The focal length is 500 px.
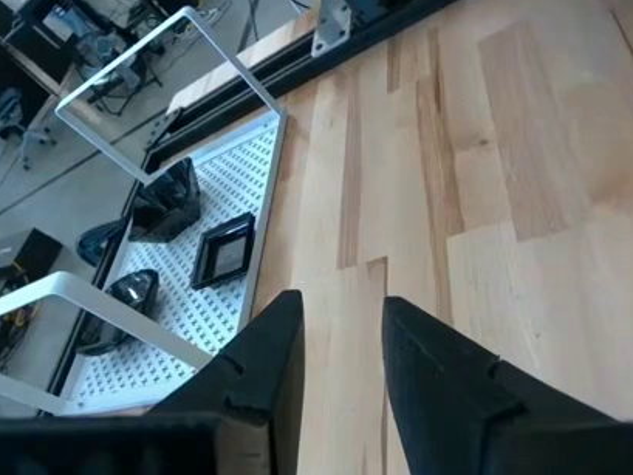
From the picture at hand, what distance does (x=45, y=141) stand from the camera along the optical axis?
4623 millimetres

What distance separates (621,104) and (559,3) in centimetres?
13.3

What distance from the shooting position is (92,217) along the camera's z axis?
2992 millimetres

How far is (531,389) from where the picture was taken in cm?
6.7

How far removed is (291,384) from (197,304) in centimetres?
38.8

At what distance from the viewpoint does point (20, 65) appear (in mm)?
4515

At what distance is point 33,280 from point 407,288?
3.152 metres

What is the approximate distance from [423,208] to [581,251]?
0.371 ft

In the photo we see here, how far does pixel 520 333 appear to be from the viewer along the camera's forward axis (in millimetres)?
272

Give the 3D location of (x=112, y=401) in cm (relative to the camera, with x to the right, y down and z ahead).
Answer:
(-18.5, 14.8, 44.7)

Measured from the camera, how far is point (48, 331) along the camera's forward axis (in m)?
2.559

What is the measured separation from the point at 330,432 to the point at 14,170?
17.672 feet

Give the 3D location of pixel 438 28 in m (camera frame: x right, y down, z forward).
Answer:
(0.116, -0.199, 0.477)

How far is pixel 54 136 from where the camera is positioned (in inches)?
179.46

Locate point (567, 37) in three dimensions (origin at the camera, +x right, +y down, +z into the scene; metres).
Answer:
(0.186, -0.148, 0.373)

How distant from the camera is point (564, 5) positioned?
15.48 inches

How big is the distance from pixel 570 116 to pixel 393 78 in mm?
187

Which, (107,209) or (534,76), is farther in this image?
(107,209)

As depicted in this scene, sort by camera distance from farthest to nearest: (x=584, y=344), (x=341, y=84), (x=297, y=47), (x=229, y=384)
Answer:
(x=297, y=47) > (x=341, y=84) > (x=584, y=344) > (x=229, y=384)

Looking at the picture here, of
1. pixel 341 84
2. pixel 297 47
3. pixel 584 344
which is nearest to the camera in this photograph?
pixel 584 344

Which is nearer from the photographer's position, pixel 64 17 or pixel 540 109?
pixel 540 109

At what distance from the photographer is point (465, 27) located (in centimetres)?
45.3

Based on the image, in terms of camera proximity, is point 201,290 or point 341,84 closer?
point 201,290
